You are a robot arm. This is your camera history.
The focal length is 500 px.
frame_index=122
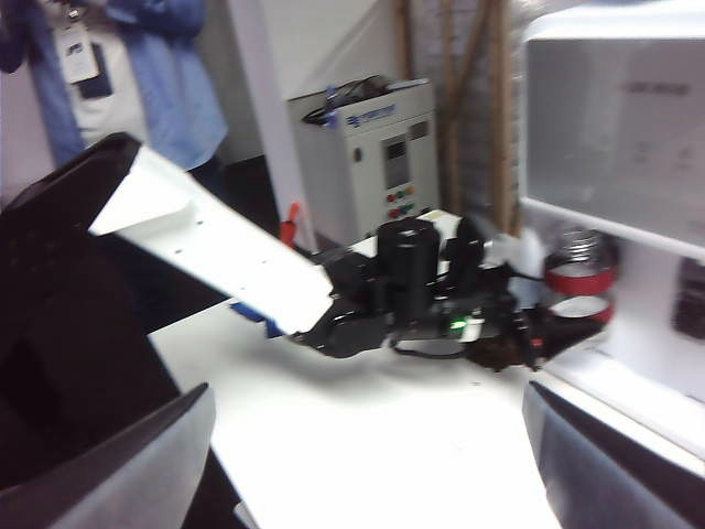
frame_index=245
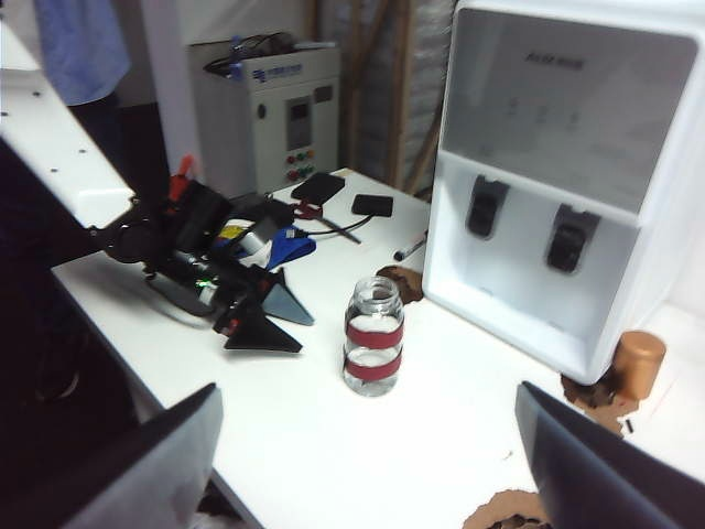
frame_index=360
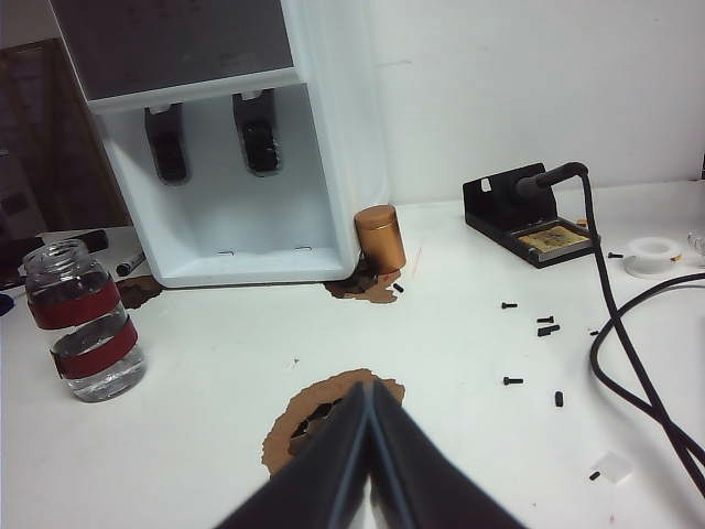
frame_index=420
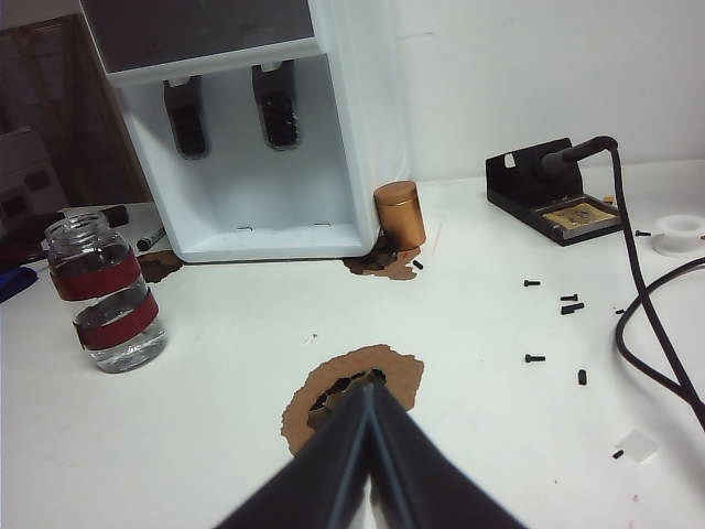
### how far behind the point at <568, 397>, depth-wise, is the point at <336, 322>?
0.12 m

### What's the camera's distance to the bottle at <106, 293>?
0.40 m

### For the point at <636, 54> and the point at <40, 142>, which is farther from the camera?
the point at <40, 142>

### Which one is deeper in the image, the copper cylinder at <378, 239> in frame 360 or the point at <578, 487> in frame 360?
the copper cylinder at <378, 239> in frame 360

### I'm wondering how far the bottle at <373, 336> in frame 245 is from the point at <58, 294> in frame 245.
1.24 m

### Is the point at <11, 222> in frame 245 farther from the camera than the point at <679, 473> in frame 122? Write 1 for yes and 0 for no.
1

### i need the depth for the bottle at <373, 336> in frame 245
0.51 m

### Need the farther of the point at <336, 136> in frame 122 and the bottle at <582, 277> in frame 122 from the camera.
the point at <336, 136> in frame 122

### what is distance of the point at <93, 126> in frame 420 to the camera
2.06 m

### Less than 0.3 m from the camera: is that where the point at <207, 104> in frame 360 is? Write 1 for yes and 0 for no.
0

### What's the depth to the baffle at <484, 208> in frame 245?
0.60 m

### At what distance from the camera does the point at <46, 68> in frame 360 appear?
1.91 m

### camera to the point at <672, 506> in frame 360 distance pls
0.26 m

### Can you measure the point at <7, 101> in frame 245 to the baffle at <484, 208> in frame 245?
0.52 m

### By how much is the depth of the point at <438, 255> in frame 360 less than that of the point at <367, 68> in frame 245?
1.72 m

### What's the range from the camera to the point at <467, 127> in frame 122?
2.29 m

